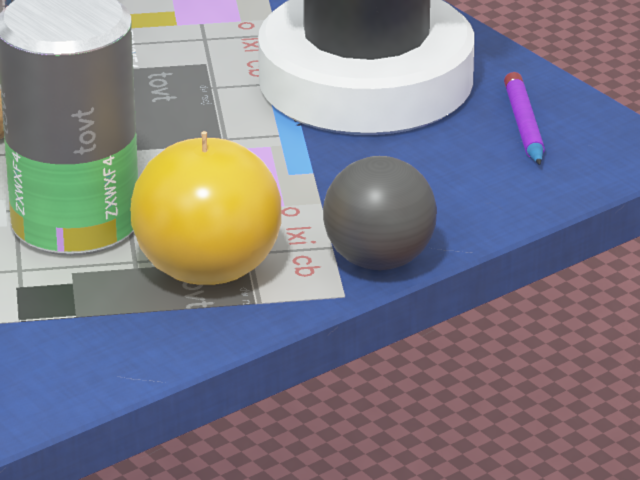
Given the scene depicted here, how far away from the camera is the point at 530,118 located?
1438 millimetres

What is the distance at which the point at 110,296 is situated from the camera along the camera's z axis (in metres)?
1.309

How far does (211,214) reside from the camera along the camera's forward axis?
1274mm

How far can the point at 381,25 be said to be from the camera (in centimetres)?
143.1

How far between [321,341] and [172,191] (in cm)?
10.3

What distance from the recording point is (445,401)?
2.268m

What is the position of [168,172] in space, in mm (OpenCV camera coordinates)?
(-73, -33, 1285)

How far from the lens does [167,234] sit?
50.41 inches

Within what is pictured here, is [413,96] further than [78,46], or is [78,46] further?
[413,96]

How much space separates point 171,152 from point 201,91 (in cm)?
19.1

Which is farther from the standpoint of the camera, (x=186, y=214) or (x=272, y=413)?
(x=272, y=413)

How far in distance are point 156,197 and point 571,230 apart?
227 millimetres

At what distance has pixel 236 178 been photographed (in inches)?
50.47

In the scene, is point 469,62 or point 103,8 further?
point 469,62

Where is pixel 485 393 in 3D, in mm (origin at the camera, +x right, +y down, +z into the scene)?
(142, 132, 2278)

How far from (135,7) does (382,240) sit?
0.336 meters

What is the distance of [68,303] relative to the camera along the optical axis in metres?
1.304

